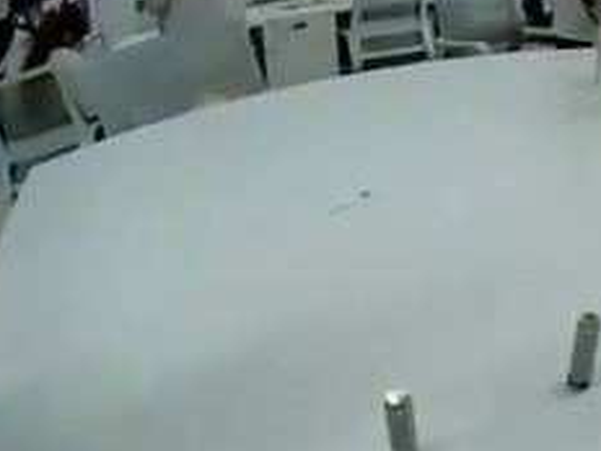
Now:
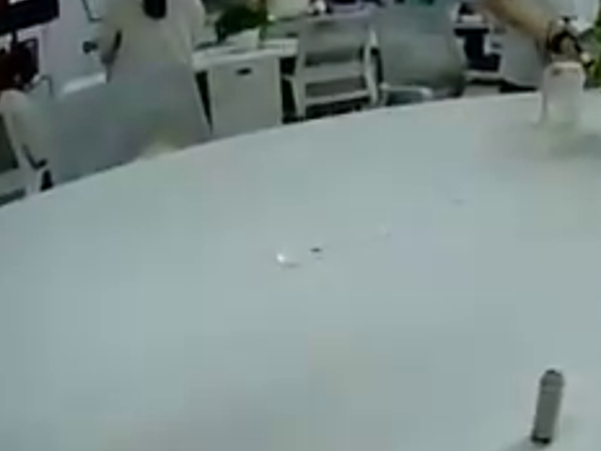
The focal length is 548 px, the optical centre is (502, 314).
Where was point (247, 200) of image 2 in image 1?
[298, 148]
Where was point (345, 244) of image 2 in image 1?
[394, 190]
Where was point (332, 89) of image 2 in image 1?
[389, 43]
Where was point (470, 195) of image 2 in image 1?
[521, 145]
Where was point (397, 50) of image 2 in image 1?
[454, 5]
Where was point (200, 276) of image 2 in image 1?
[249, 219]
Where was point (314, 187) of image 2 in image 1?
[366, 136]
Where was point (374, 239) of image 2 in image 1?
[423, 186]
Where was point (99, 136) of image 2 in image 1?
[152, 89]
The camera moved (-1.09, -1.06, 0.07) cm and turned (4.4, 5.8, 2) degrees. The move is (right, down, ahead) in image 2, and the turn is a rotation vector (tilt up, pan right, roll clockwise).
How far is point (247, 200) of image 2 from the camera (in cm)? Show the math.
Match in image 1: (298, 148)
Lens distortion: too large to triangulate
Depth by eye ≈ 70.1 cm
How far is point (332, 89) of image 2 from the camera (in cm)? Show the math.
Match in image 1: (389, 43)
Lens distortion: too large to triangulate
Depth by eye ≈ 282.6 cm
